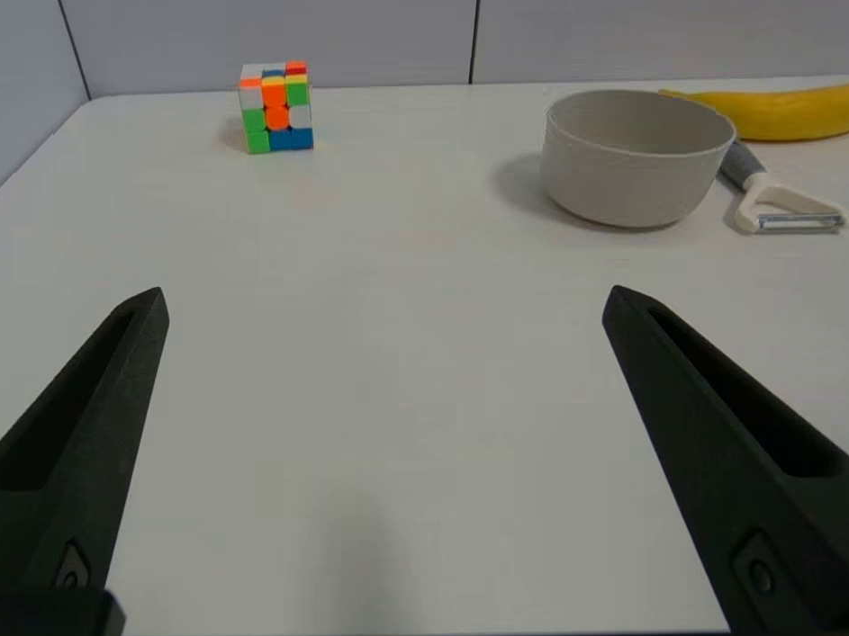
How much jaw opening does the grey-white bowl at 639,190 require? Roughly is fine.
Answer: Around 104 millimetres.
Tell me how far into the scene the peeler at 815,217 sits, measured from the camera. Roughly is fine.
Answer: Around 370 millimetres.
